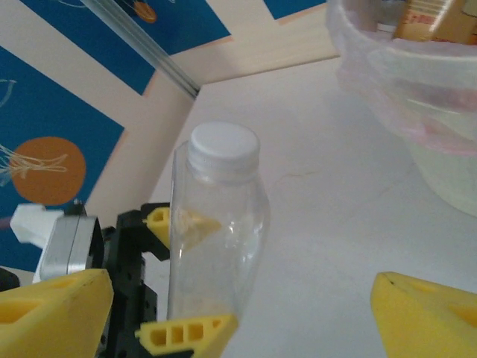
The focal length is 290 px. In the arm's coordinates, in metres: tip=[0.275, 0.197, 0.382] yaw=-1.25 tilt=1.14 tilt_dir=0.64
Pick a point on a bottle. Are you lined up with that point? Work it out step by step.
Bottle: at (219, 206)
Going straight down, the gripper lands at: (412, 347)
Error right in the picture ~ -0.037 m
Error up in the picture ~ 0.052 m
Picture right, in the arm's axes = (cos(yaw), sin(yaw)) = (cos(-1.25), sin(-1.25)) = (0.315, -0.949)
Picture up, in the arm's axes = (-sin(yaw), cos(yaw)) = (0.949, 0.315)
Move = error right * picture right + error up * picture up = -0.037 * (0.315, -0.949) + 0.052 * (0.949, 0.315) = (0.038, 0.051) m
New position = tip + move = (0.275, 0.197) + (0.038, 0.051) = (0.313, 0.248) m
Distance to move = sqrt(0.038**2 + 0.051**2) = 0.064 m
Lined up (within 0.02 m)? 0.064 >= 0.02, so no
